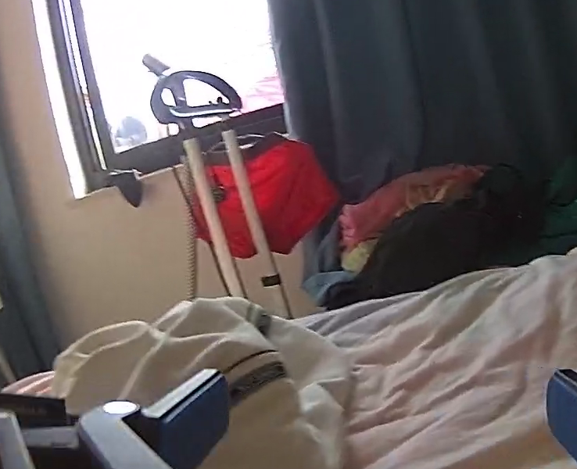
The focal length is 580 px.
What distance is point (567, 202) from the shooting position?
1.224 m

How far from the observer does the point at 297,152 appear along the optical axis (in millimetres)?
1442

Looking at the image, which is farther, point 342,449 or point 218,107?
point 218,107

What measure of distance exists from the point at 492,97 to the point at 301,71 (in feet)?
1.866

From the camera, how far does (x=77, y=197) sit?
1936 millimetres

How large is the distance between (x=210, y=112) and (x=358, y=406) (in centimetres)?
92.9

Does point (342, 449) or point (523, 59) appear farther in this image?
point (523, 59)

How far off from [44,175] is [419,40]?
52.66 inches

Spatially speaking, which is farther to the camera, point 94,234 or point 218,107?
point 94,234

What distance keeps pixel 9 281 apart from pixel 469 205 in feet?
5.250

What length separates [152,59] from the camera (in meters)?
1.323

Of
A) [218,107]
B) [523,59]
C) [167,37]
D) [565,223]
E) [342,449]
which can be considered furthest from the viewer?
[167,37]

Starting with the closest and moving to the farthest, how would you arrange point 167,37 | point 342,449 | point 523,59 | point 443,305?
point 342,449 < point 443,305 < point 523,59 < point 167,37

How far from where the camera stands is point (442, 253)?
1.185 metres

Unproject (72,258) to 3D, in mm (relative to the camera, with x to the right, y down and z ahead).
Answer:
(-774, 82, 1978)

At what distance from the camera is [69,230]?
196.2cm

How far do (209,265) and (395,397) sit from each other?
1.361 m

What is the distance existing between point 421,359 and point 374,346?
0.068 meters

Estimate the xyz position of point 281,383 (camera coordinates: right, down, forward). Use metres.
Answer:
(-0.007, 0.122, 0.471)

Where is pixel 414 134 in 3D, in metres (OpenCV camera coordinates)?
(0.362, -0.291, 1.648)

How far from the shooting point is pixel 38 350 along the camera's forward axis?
1.996m

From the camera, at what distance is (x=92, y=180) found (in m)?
1.993

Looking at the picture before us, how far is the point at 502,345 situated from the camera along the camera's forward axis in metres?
0.556
